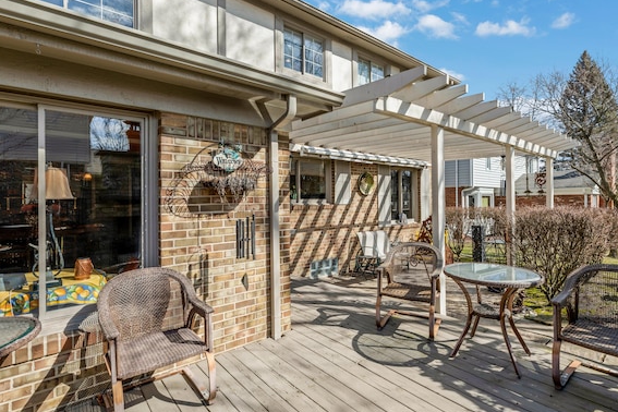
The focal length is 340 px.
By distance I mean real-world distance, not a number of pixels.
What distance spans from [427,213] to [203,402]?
9.20m

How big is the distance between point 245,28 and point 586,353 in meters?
6.17

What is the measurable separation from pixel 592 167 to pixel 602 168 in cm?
258

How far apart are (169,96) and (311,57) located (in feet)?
13.5

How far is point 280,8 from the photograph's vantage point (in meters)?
5.89

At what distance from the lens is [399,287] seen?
4.42 metres

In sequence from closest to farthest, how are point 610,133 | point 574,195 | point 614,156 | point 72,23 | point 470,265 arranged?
point 72,23 → point 470,265 → point 610,133 → point 614,156 → point 574,195

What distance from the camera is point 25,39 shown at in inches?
84.2

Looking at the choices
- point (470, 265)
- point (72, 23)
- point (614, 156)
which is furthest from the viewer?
point (614, 156)

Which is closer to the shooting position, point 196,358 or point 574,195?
point 196,358

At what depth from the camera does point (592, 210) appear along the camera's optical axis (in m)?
5.14

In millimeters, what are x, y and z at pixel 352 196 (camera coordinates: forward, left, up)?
(8577, -1102, 234)

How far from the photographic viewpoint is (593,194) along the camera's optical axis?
18.7m

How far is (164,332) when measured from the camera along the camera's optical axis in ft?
9.87

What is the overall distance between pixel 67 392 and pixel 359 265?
625 centimetres

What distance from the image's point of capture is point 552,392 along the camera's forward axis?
2744mm

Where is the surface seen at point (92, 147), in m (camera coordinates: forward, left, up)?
(2.97, 1.82, 0.49)

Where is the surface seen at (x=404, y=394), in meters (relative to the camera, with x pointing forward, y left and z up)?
(2.78, -0.78, -1.53)

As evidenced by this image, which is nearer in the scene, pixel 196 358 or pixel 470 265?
pixel 196 358

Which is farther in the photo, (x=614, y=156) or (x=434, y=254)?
(x=614, y=156)

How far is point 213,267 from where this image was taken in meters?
3.43

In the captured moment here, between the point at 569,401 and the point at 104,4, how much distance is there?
631 cm

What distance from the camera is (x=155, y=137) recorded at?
3180 millimetres
